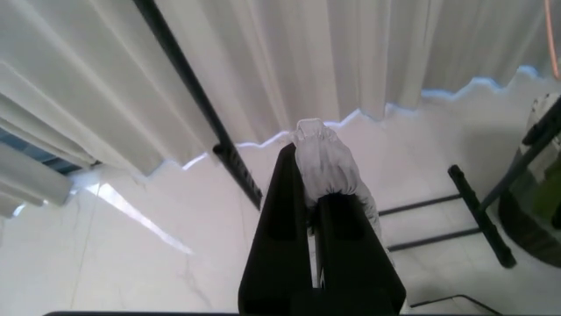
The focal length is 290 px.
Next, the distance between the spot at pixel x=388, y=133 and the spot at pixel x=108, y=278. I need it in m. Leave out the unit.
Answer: 1.43
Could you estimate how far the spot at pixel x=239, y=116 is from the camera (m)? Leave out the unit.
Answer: 1.30
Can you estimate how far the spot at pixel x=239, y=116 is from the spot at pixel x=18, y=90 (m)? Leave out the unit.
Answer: 0.83
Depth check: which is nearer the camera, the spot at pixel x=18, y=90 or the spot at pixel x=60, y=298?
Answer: spot at pixel x=18, y=90
